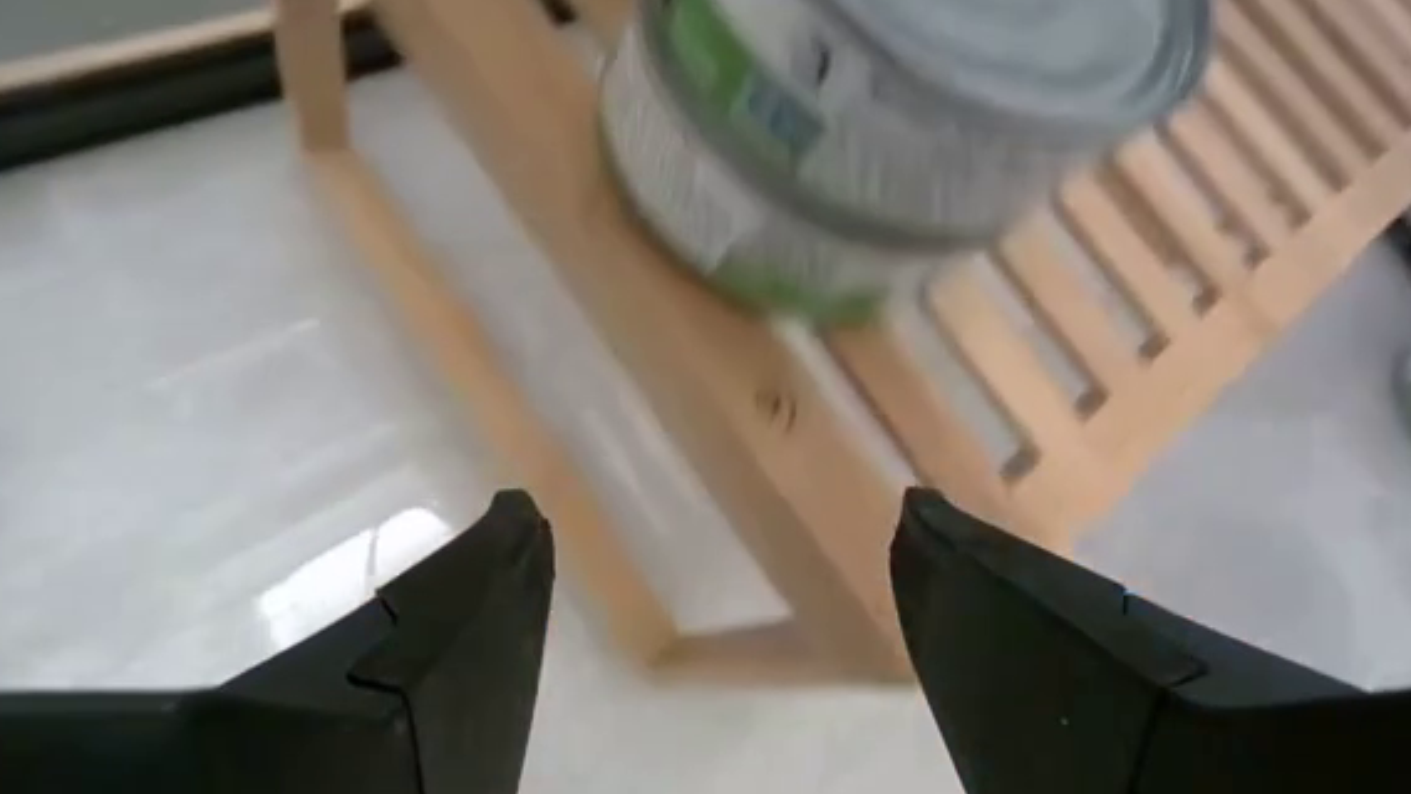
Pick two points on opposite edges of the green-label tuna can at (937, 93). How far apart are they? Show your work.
Physical size ≈ 7.6 cm
Endpoints: (675, 93), (1189, 93)
Size in the image = 1189 - 675 = 514 px
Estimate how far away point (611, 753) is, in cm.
28.6
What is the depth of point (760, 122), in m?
0.12
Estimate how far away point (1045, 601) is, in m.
0.07
